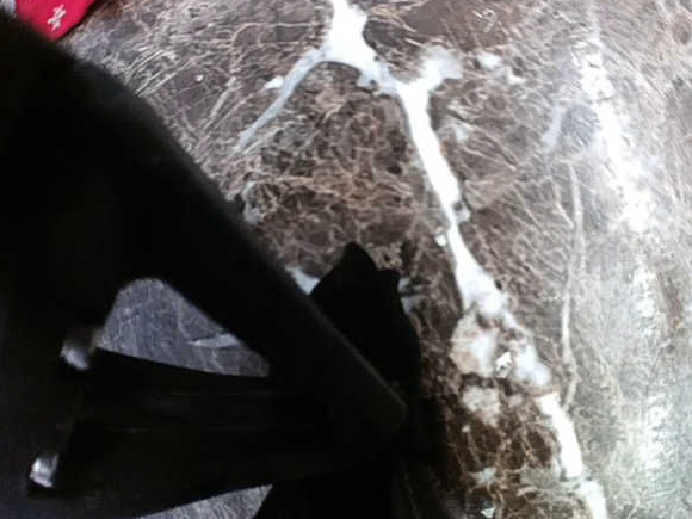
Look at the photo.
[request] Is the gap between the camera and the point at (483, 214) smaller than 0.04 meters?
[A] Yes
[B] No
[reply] B
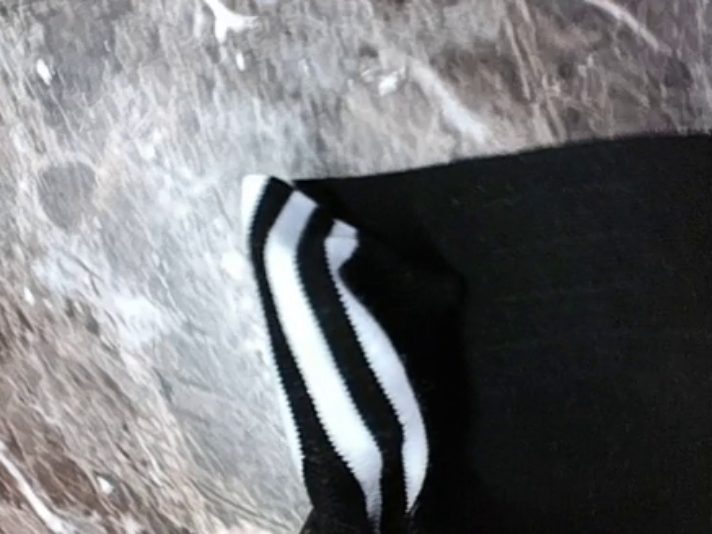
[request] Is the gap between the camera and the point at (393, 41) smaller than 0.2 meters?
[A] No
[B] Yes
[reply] B
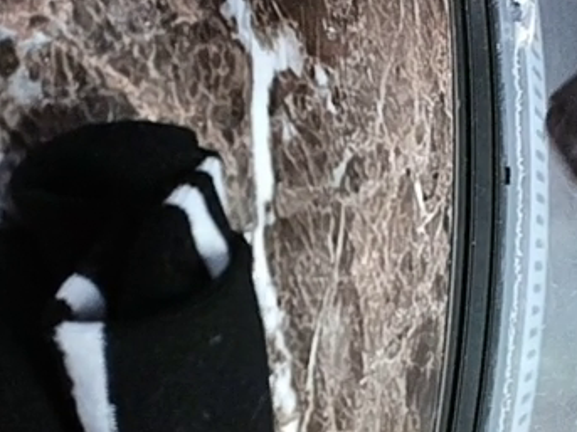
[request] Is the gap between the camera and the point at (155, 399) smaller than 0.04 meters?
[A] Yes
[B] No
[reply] B
